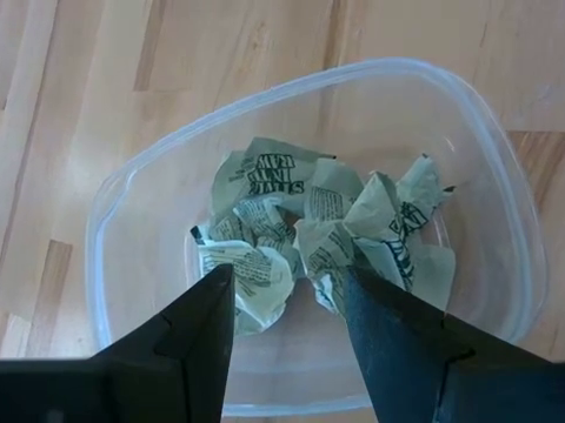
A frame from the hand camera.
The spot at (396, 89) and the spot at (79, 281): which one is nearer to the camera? spot at (396, 89)
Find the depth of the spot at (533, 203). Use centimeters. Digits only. 13.3
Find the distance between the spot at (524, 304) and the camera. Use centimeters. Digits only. 13.0
